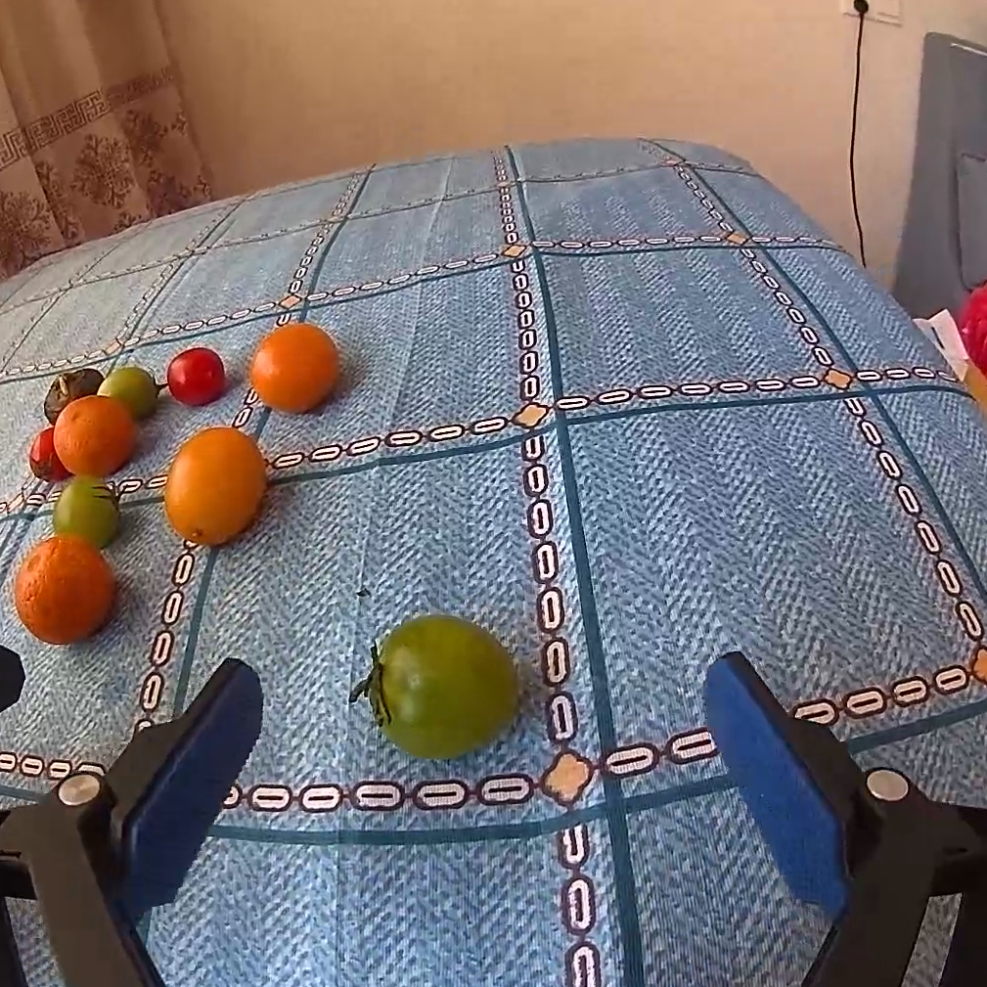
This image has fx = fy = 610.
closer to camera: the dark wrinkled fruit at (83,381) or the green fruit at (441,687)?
The green fruit

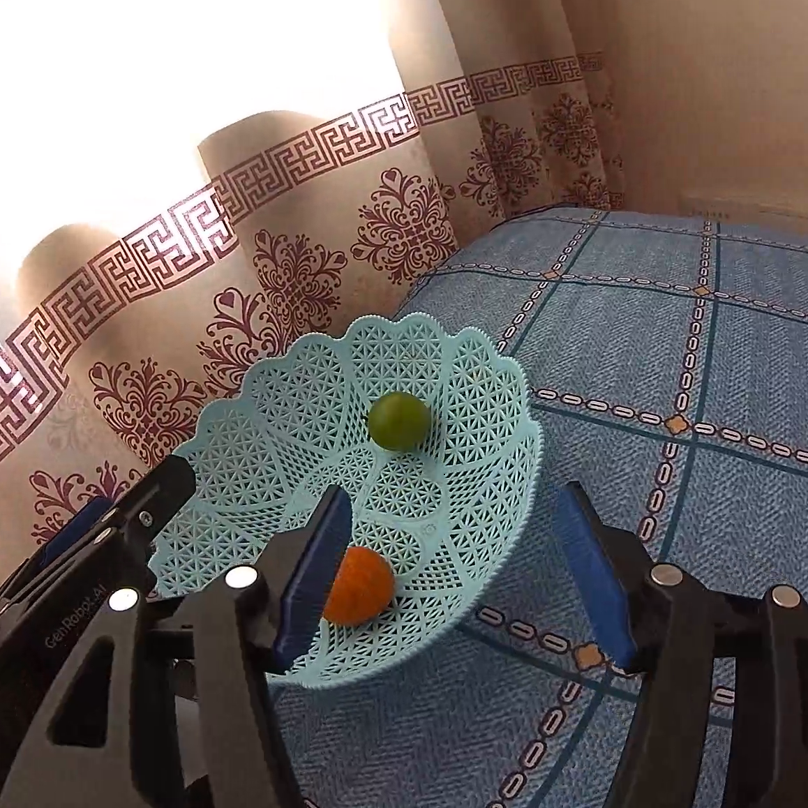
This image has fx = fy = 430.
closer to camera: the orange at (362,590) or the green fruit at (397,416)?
The orange

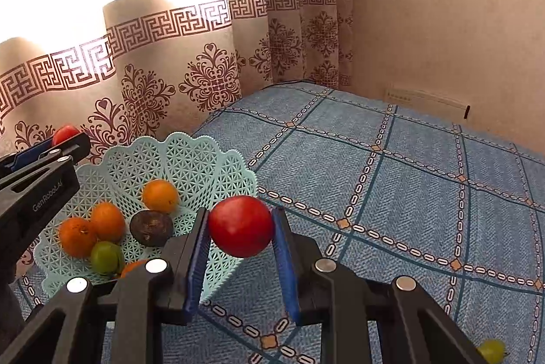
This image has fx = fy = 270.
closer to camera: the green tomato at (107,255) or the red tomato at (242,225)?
The red tomato

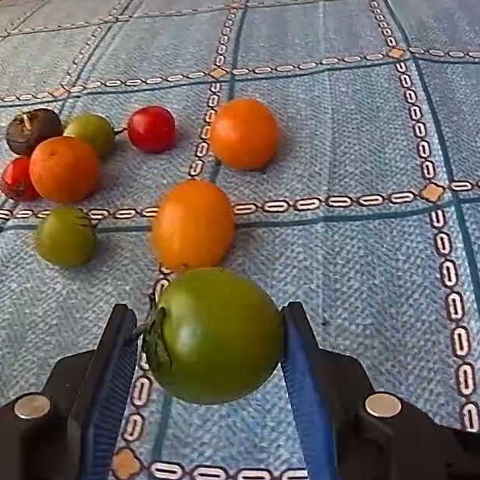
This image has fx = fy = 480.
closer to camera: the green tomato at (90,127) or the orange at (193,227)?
The orange

